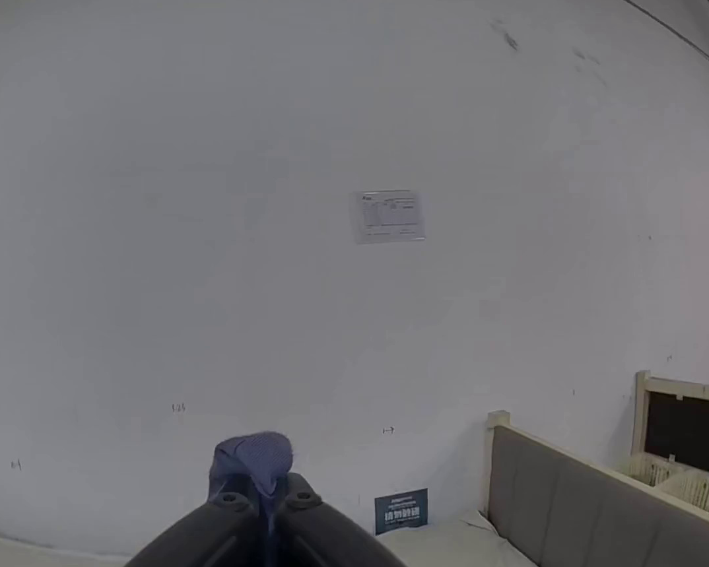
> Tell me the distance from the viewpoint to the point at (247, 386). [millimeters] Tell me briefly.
About 1002 mm.
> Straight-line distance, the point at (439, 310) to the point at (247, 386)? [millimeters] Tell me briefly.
Just about 620 mm.
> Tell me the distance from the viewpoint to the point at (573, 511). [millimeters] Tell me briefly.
The camera is 648 mm from the point at (573, 511).
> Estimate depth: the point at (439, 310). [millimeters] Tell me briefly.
1150 mm, roughly.
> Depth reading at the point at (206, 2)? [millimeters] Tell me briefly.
Somewhere near 1134 mm.
